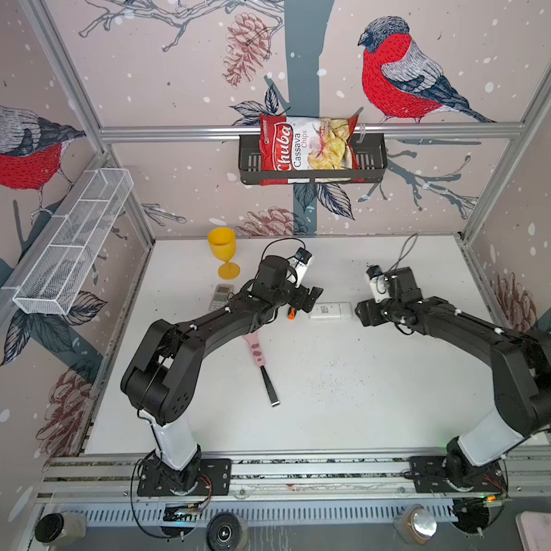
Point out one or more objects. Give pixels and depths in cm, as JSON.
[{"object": "red cassava chips bag", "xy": [287, 141], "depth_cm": 88.4}, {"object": "silver topped jar", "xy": [416, 525], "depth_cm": 60.1}, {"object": "black round speaker", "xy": [224, 531], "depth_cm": 59.0}, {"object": "pink board corner", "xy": [540, 531], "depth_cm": 66.2}, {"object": "grey cylinder can", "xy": [60, 527], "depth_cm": 61.4}]
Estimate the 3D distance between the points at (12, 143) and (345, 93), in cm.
78.9
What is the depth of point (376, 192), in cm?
114.4
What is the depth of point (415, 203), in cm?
118.2
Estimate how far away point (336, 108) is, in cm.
93.4
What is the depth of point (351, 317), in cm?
100.7
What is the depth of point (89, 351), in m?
0.92
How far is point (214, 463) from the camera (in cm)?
75.9
